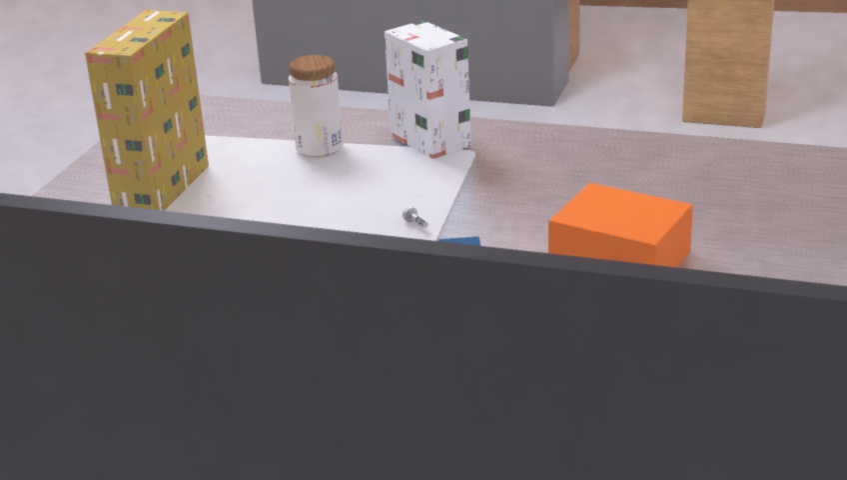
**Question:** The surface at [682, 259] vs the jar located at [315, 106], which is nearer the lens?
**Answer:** surface at [682, 259]

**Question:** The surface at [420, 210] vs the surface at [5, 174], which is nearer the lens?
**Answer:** surface at [420, 210]

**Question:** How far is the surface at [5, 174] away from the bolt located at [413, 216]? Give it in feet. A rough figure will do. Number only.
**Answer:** 7

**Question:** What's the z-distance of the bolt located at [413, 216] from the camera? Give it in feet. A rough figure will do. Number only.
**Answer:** 5

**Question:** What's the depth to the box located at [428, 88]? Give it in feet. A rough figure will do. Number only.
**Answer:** 6

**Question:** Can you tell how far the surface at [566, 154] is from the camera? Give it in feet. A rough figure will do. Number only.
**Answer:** 6

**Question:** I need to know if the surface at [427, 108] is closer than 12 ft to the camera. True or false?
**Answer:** True

